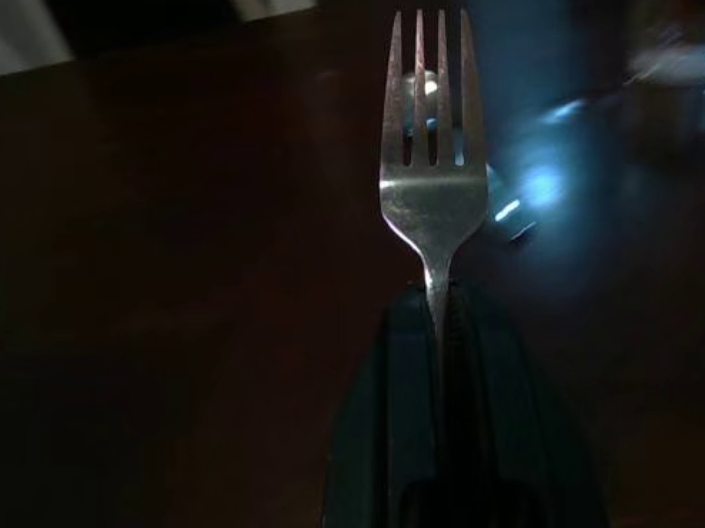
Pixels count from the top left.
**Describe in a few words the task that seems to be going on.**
holding up a utensil with a gripper

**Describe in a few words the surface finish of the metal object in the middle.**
smooth, shiny metallic finish

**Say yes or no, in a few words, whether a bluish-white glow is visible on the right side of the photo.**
yes, a bluish-white glow

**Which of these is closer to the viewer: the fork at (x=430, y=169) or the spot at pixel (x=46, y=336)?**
The fork at (x=430, y=169).

